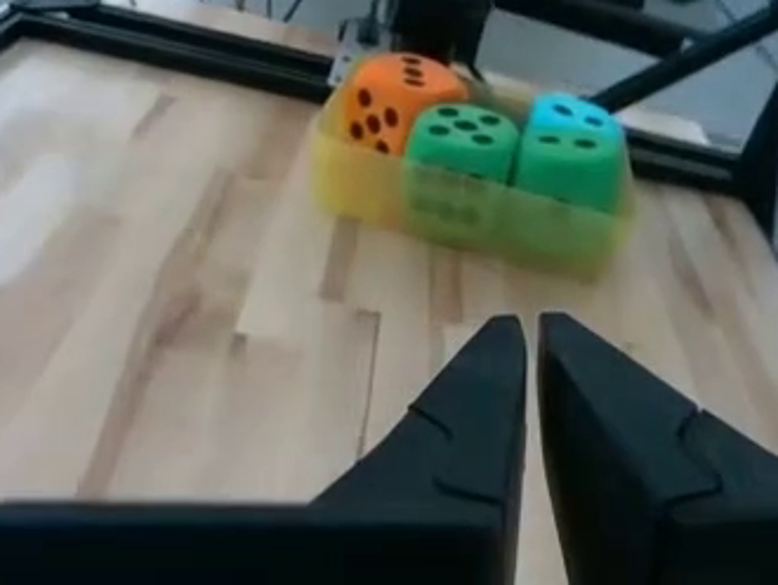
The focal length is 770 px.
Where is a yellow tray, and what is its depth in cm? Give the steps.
Location: (486, 215)
Endpoints: (314, 147), (629, 229)
Span in pixels = √((629 − 314)² + (229 − 147)²) = 325 px
Actual span ≈ 24.1 cm
Distance = focal length × actual span ÷ span in pixels = 770 × 24.1 ÷ 325 = 57.1 cm
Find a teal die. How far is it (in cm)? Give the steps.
Location: (465, 137)
Endpoints: (438, 240), (472, 107)
Span in pixels = √((472 − 438)² + (240 − 107)²) = 137 px
Actual span ≈ 10.7 cm
Distance = focal length × actual span ÷ span in pixels = 770 × 10.7 ÷ 137 = 60.1 cm
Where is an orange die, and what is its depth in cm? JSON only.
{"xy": [397, 83], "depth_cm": 62.5}
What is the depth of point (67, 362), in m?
0.41
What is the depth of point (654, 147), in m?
0.82
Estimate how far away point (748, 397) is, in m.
0.54
